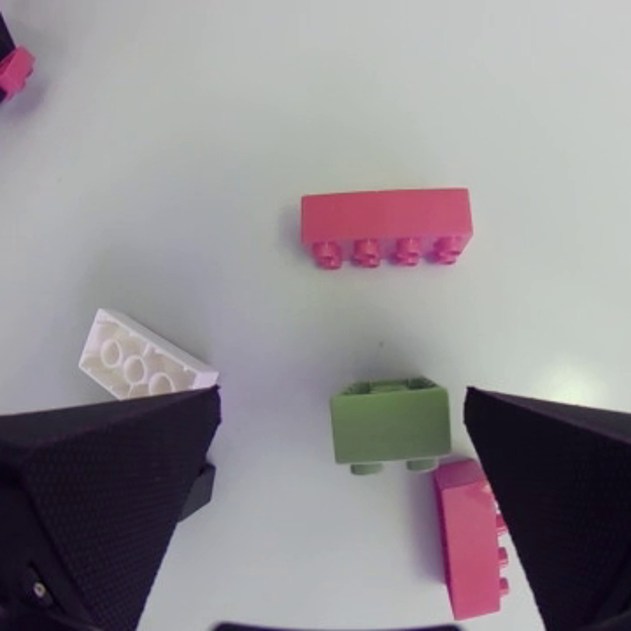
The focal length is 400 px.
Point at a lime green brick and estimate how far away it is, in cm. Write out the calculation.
Pixel: (388, 412)
Edges: (333, 430), (449, 421)
Size in pixels = sqrt((449 - 333)**2 + (430 - 421)**2) = 116 px
Real size ~ 3.1 cm
Depth = focal length * real size / size in pixels = 400 * 3.1 / 116 = 10.7 cm
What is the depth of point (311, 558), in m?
0.154
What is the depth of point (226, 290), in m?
0.178
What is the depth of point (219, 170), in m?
0.188
